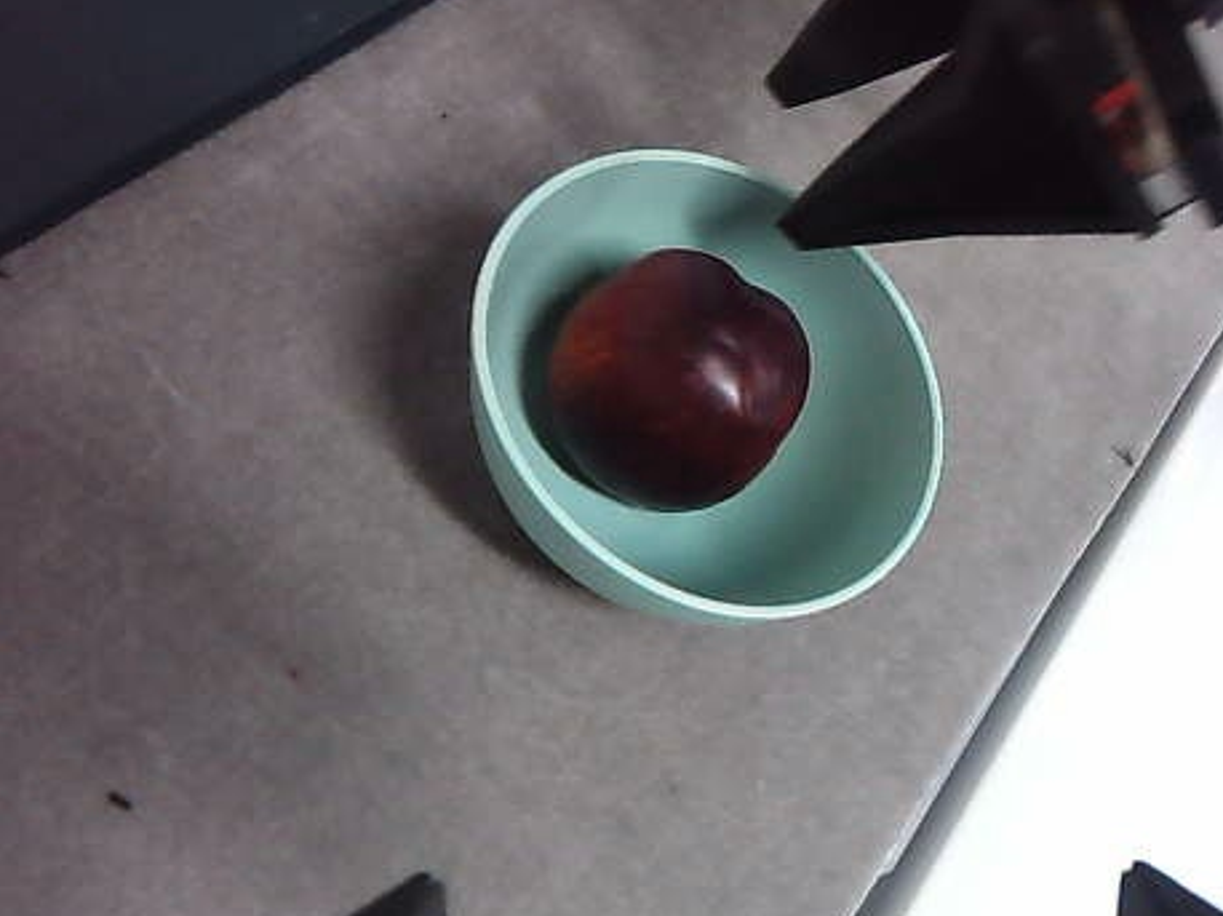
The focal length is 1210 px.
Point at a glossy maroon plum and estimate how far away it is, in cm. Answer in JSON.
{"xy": [679, 361], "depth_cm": 27.7}
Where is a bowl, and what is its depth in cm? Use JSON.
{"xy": [839, 503], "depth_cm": 32.2}
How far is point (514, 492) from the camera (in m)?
0.273
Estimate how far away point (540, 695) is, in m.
0.302
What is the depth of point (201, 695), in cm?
26.6
